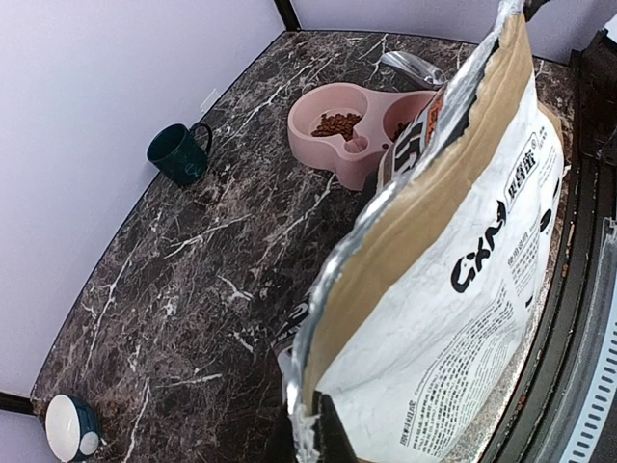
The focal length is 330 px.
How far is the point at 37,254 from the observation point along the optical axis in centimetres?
49.1

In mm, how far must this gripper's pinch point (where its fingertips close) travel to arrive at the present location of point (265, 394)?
311

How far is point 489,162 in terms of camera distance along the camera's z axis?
107 mm

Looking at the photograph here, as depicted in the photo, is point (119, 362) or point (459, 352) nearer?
point (459, 352)

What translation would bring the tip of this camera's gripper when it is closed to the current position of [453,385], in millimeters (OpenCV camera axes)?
(69, 17, 40)

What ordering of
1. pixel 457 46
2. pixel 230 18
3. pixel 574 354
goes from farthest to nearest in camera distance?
pixel 230 18
pixel 457 46
pixel 574 354

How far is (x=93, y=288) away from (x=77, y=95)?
1.214 feet

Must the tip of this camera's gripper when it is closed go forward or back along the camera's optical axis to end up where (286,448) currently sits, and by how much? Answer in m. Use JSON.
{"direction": "back", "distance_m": 0.029}

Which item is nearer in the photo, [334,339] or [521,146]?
[334,339]

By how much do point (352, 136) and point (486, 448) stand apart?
17.22 inches

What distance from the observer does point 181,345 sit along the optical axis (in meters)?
0.435

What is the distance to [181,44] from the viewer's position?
0.606m

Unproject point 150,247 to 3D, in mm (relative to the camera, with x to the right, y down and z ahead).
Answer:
(-266, 26, 549)

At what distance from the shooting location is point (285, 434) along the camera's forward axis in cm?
6.9

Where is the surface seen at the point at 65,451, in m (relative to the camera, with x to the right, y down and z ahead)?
(-0.360, 0.335, 0.339)

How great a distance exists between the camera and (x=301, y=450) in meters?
0.067

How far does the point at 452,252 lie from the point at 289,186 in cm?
41.5

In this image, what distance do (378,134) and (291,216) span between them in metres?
0.169

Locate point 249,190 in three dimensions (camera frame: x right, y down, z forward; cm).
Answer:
(-8.3, -6.9, 53.1)

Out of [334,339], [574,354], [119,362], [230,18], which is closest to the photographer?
[334,339]

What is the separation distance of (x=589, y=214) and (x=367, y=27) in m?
0.661

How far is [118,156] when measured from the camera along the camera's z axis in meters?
0.585

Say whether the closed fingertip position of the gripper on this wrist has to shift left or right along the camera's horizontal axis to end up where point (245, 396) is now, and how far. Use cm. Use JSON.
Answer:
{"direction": "left", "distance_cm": 7.1}

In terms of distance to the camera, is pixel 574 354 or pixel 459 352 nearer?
pixel 459 352

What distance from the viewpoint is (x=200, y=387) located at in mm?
396

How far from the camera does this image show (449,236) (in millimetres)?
101

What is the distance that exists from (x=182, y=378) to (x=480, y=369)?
0.393 metres
